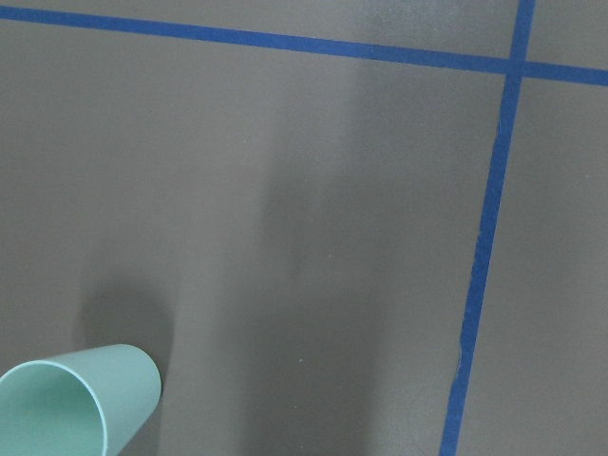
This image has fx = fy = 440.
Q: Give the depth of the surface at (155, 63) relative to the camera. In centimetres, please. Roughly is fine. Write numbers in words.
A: Thirty-two centimetres.
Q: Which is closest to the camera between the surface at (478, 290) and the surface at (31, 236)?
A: The surface at (478, 290).
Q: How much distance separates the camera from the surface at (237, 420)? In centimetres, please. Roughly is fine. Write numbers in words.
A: Thirty centimetres.
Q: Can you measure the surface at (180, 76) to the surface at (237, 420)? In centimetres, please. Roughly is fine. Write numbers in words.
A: Twenty-five centimetres.
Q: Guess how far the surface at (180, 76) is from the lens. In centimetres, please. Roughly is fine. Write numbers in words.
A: Thirty-one centimetres.
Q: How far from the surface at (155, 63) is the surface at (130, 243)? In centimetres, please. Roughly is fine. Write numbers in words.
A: Thirteen centimetres.
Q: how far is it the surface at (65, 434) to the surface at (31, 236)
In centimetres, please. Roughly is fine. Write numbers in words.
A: Fifteen centimetres.
